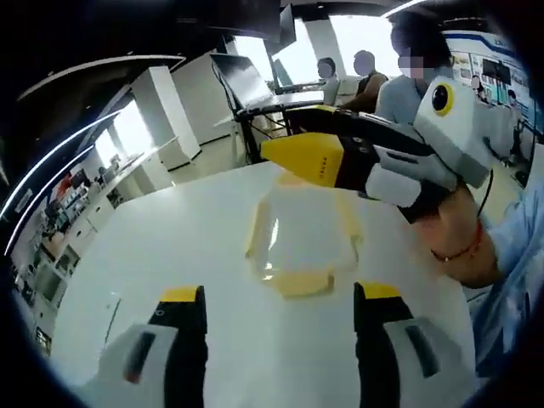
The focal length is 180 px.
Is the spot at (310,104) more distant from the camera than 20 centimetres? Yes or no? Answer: Yes.
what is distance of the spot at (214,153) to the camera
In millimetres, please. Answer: 3517 millimetres.
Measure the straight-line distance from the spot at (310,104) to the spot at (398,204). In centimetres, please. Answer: 46.6 centimetres.
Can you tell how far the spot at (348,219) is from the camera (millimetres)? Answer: 252 millimetres.
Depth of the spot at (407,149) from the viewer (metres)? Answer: 0.113 metres.
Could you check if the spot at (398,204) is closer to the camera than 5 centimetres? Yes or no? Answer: No.
